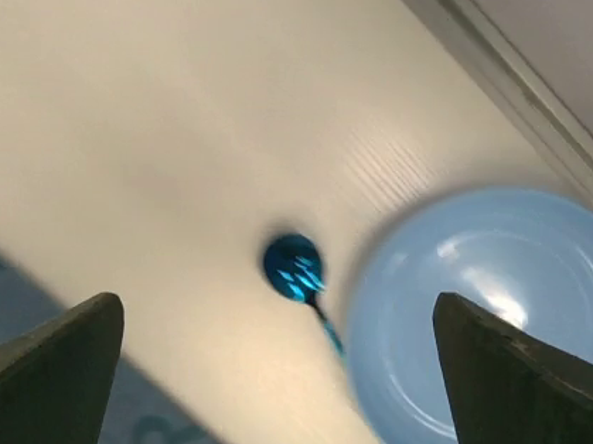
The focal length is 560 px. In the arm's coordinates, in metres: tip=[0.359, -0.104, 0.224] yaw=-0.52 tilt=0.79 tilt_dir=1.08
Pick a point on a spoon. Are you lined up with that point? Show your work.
Spoon: at (292, 260)
Spot straight below the gripper: (288, 228)
Gap right in the picture ≈ 0.003 m
Gap up in the picture ≈ -0.019 m
Picture right, in the arm's axes = (cos(yaw), sin(yaw)) = (cos(-0.52), sin(-0.52)) = (0.868, -0.497)
Picture up, in the arm's axes = (-sin(yaw), cos(yaw)) = (0.497, 0.868)
Move = gap right × picture right + gap up × picture up = 0.003 × (0.868, -0.497) + (-0.019) × (0.497, 0.868) = (-0.007, -0.018) m
Goal = tip + move = (0.359, -0.104) + (-0.007, -0.018) = (0.352, -0.122) m
Length of the move = √((-0.007)² + (-0.018)²) = 0.019 m
Lined up (within 0.02 m)? 0.019 < 0.02, so yes
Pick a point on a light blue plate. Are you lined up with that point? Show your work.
Light blue plate: at (527, 253)
Spot straight below the gripper: (288, 228)
Gap right in the picture ≈ 0.159 m
Gap up in the picture ≈ -0.015 m
Picture right, in the arm's axes = (cos(yaw), sin(yaw)) = (cos(-0.52), sin(-0.52)) = (0.868, -0.497)
Picture up, in the arm's axes = (-sin(yaw), cos(yaw)) = (0.497, 0.868)
Move = gap right × picture right + gap up × picture up = 0.159 × (0.868, -0.497) + (-0.015) × (0.497, 0.868) = (0.131, -0.092) m
Goal = tip + move = (0.359, -0.104) + (0.131, -0.092) = (0.490, -0.196) m
Length of the move = √(0.131² + (-0.092)²) = 0.160 m
Lined up (within 0.02 m)? 0.160 ≥ 0.02, so no
